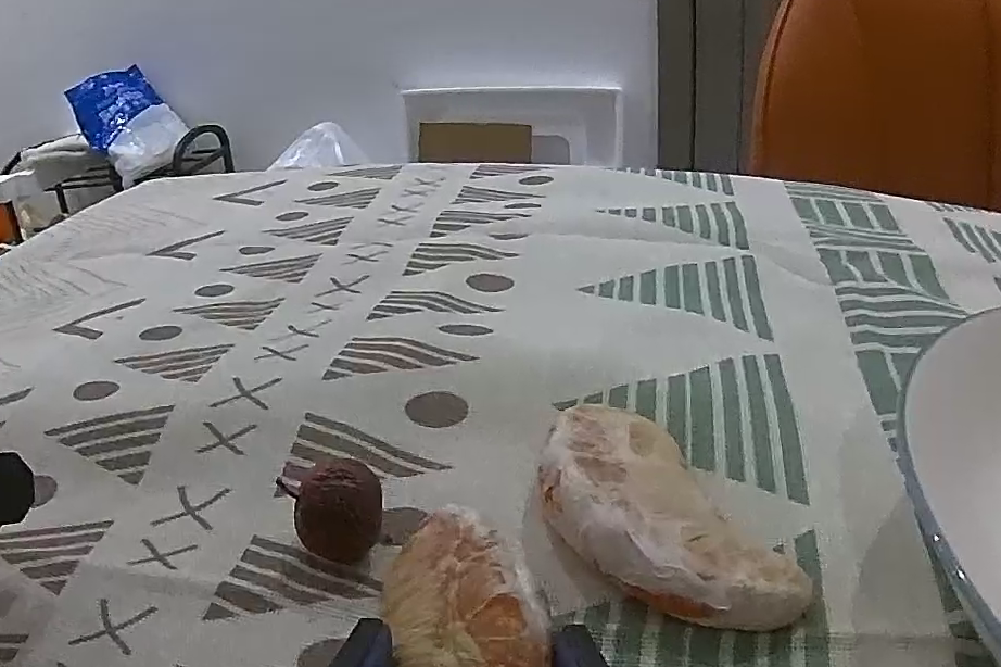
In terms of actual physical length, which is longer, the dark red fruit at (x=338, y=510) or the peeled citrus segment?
The peeled citrus segment
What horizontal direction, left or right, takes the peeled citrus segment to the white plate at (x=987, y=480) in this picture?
Right
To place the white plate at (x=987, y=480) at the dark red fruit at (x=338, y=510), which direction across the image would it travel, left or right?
Left
